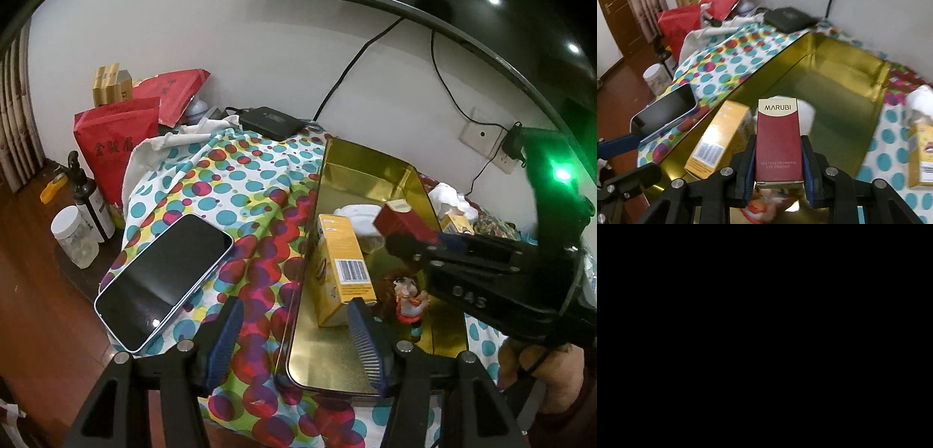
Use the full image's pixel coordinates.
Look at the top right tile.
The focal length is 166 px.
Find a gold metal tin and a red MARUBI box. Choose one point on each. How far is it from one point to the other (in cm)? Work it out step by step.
Gold metal tin: pixel (846, 74), depth ≈ 26.8 cm
Red MARUBI box: pixel (778, 138), depth ≈ 10.3 cm
Difference in the image plane ≈ 13.6 cm
Depth difference = 26.8 − 10.3 = 16.5 cm
Straight-line distance = √(difference in the image plane² + depth difference²) = √(13.6² + 16.5²) = 21.4 cm
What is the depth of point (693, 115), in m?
0.235
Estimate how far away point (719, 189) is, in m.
0.065
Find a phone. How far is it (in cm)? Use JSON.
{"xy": [666, 111], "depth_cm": 23.3}
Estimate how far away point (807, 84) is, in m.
0.260
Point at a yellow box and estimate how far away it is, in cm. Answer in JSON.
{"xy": [720, 138], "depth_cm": 14.3}
